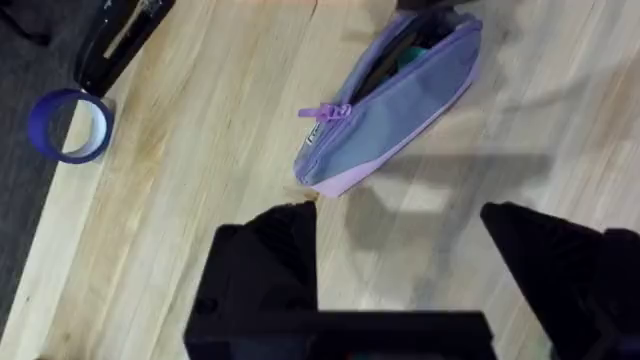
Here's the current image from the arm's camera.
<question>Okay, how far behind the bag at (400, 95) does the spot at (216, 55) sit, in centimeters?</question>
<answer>16.2 cm</answer>
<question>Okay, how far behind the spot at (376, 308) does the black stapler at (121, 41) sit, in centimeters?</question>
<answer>9.9 cm</answer>
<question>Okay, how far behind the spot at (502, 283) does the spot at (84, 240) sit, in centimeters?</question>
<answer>17.5 cm</answer>
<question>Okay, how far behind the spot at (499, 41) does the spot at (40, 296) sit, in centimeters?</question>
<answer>19.4 cm</answer>
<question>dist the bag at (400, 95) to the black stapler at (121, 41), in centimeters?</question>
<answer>40.6 cm</answer>
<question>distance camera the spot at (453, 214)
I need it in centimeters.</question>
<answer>37.7 cm</answer>
